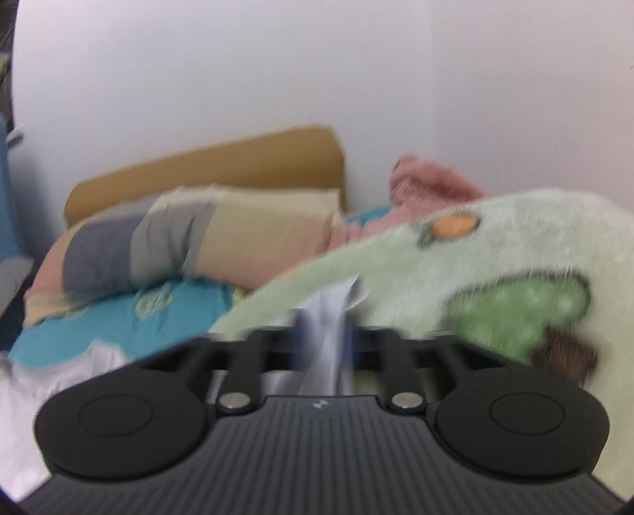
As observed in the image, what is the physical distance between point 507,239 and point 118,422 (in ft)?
0.606

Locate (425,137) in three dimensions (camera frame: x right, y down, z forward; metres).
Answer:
(0.333, -0.353, 0.866)

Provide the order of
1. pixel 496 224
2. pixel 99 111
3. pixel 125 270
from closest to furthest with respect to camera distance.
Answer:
1. pixel 496 224
2. pixel 125 270
3. pixel 99 111

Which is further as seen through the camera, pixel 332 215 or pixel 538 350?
pixel 332 215

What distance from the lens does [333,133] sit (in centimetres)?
78.9

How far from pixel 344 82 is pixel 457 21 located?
0.401m

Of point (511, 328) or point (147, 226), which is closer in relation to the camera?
point (511, 328)

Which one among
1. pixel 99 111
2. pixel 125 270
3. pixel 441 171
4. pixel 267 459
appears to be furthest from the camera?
pixel 99 111

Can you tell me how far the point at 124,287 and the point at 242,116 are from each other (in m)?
0.561

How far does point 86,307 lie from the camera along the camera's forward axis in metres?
0.389

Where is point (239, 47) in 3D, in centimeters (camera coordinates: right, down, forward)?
(-23.2, -55.7, 66.1)

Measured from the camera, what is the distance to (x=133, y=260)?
0.414 metres

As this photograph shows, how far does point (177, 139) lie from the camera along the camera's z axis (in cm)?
73.6

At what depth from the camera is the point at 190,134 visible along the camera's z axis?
2.423ft

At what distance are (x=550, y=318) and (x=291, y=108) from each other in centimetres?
81.5

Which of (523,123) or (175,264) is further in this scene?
(523,123)

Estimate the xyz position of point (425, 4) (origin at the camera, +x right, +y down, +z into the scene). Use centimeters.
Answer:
(33.3, -78.1, 66.5)

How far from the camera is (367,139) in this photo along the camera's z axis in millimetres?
839

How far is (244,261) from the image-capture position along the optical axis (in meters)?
0.433

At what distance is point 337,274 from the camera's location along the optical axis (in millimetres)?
190

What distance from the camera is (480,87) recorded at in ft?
2.030

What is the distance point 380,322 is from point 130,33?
0.996 m

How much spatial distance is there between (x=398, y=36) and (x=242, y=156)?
0.601m
